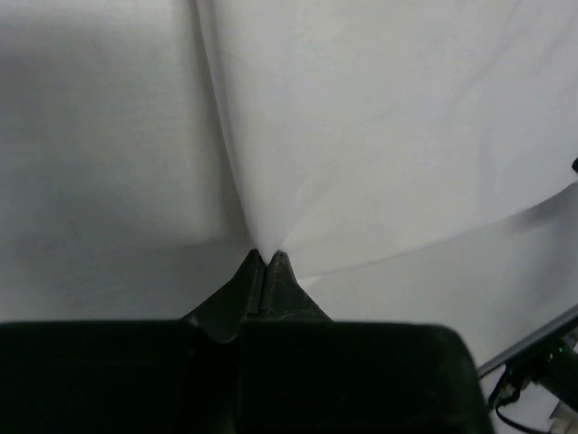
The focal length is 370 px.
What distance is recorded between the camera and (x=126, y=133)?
0.112m

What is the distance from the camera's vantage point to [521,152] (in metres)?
0.239

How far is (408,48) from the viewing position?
157 millimetres

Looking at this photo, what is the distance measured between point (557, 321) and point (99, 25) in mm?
569

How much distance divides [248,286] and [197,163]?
51 millimetres

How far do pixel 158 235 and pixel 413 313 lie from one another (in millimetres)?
197

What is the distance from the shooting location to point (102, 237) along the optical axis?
12.2 cm

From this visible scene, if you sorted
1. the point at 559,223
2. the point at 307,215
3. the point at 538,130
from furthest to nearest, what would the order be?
1. the point at 559,223
2. the point at 538,130
3. the point at 307,215

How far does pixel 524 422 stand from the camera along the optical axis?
62.1cm

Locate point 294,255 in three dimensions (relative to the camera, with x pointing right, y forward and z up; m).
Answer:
(0.002, 0.167, -0.018)

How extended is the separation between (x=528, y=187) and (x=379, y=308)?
0.463 ft

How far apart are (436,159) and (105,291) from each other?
171 mm

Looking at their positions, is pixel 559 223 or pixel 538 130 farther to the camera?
pixel 559 223

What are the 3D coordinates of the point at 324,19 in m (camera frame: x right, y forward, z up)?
(0.013, 0.130, 0.070)

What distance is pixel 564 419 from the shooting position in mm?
741

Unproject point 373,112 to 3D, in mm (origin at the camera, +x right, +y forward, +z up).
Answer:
(37, 161, 46)

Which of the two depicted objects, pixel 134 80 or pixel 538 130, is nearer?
pixel 134 80

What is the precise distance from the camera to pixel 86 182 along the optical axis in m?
0.112

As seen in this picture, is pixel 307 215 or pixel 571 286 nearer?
pixel 307 215

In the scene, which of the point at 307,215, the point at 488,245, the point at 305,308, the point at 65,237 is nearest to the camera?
the point at 305,308

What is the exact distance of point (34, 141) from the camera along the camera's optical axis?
0.101 metres

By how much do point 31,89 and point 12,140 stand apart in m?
0.015

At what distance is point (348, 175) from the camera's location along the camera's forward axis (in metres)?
0.168
